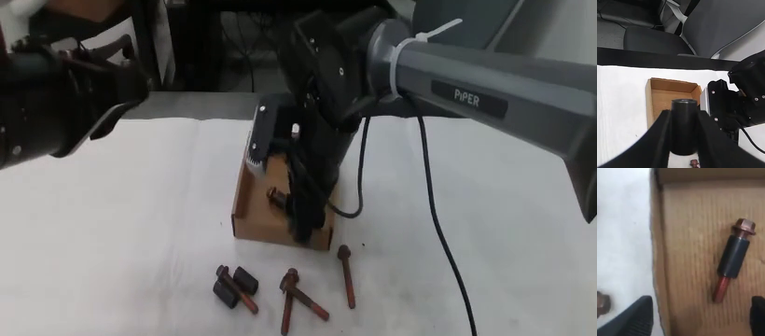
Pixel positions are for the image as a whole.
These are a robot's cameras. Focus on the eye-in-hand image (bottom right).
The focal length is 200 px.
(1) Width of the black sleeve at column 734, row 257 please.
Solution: 1.7 centimetres.
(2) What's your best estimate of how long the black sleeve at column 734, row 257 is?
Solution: 3.3 centimetres.
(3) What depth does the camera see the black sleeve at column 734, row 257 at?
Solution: 15.7 centimetres.
